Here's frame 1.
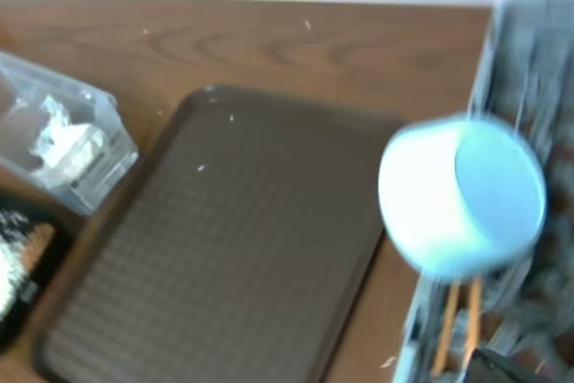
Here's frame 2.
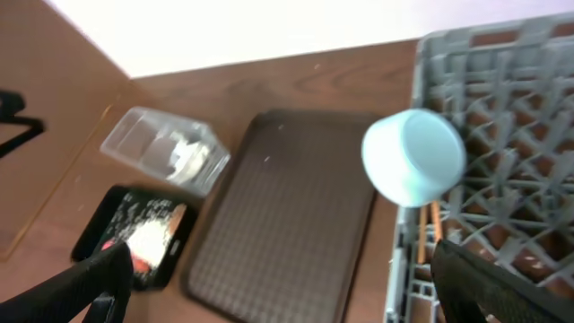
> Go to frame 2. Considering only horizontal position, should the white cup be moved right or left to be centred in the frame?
left
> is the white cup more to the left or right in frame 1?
right
